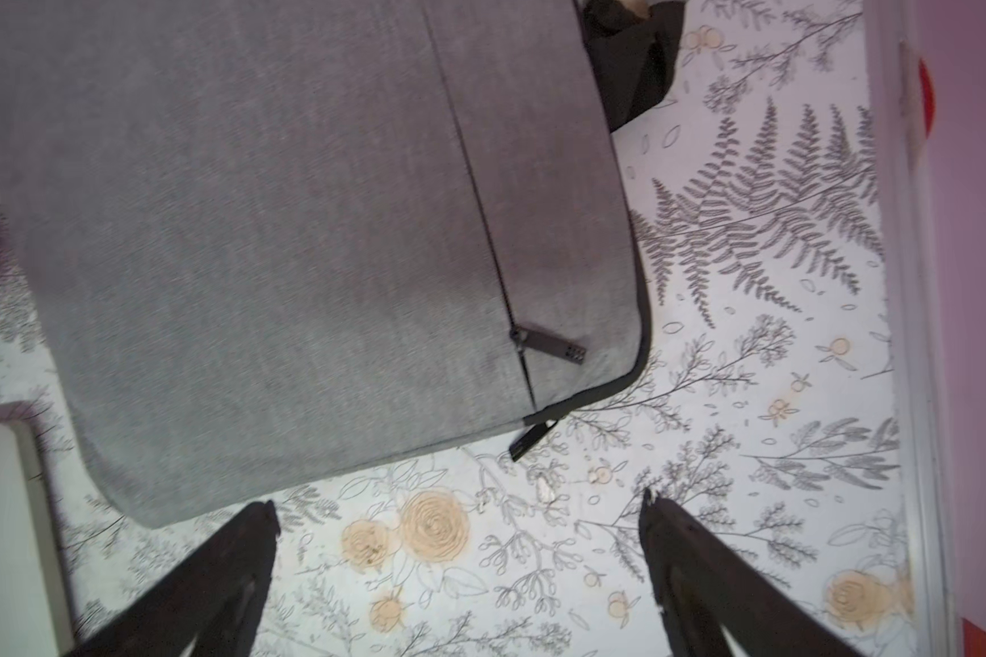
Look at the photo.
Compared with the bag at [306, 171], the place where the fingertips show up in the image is lower.
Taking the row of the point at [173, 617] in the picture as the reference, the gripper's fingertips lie above it.
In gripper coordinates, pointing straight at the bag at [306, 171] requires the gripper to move up.
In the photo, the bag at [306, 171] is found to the left of the gripper.
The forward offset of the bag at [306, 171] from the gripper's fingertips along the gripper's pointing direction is 120 mm.
